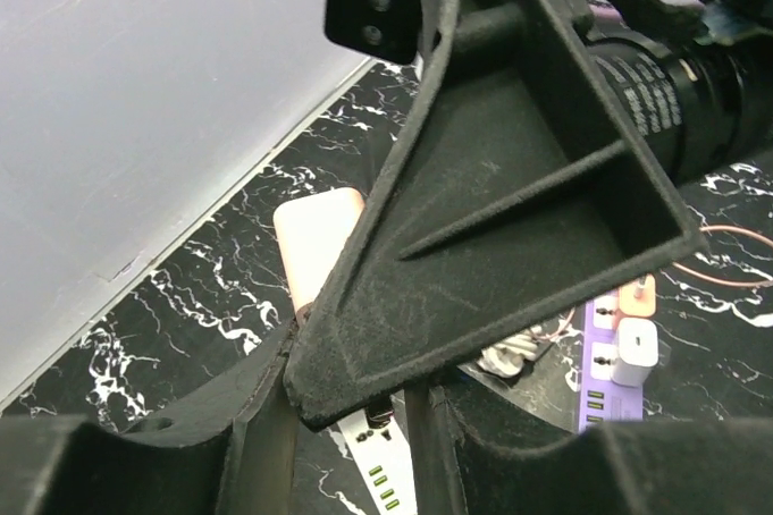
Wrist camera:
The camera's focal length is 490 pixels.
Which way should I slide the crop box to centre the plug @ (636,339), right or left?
right
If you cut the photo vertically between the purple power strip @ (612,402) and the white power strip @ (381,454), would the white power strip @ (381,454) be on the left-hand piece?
yes
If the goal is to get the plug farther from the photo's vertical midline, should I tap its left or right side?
left
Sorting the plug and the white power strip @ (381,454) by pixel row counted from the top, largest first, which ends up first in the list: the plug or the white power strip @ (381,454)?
the white power strip
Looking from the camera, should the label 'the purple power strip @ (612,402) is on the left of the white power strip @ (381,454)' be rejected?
yes
